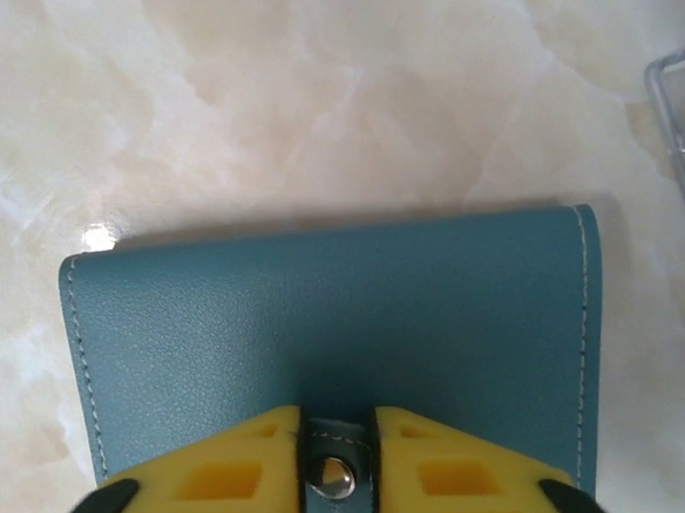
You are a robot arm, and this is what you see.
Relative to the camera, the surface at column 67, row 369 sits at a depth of 11 centimetres.
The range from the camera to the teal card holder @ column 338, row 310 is 9 centimetres.
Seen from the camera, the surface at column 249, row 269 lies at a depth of 9 centimetres.
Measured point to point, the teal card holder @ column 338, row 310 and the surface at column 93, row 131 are 7 centimetres apart.
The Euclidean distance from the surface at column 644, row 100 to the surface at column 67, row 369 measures 14 centimetres.
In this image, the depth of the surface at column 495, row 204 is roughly 10 centimetres.
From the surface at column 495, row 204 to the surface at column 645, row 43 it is 4 centimetres.
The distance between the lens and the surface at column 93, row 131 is 10 centimetres.
